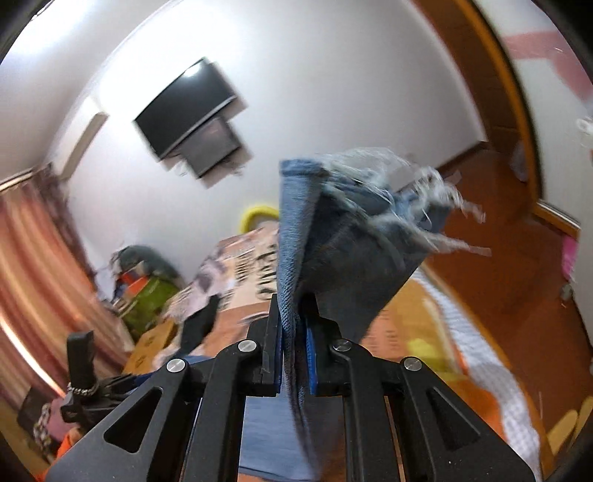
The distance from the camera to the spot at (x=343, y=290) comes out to 12 cm.
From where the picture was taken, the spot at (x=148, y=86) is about 115 cm away.
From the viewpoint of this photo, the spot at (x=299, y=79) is 122 cm away.
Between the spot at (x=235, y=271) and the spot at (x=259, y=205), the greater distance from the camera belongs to the spot at (x=259, y=205).
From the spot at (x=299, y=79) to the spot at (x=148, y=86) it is 113 cm.
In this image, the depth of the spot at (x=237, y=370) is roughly 7 cm.
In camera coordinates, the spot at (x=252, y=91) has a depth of 125 cm.
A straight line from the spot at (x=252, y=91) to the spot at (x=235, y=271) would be 122 cm long.
